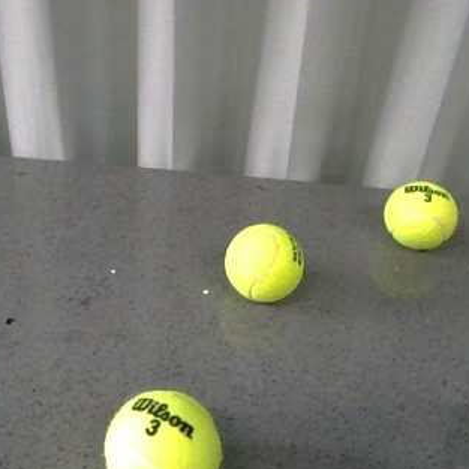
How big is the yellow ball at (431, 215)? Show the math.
True span ≈ 6.7 cm
Edge pixels: (384, 215), (457, 215)
Apparent span = 457 − 384 = 73 px
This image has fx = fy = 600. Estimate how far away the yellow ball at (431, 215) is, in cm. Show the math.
Distance from the camera = focal length × true span ÷ apparent span = 600 × 6.7 ÷ 73 = 55.1 cm
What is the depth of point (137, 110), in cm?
69.5
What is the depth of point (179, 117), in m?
0.689
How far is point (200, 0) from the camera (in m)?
0.617
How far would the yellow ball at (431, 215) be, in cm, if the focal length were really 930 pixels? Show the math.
Distance from the camera = focal length × true span ÷ apparent span = 930 × 6.7 ÷ 73 = 85.4 cm
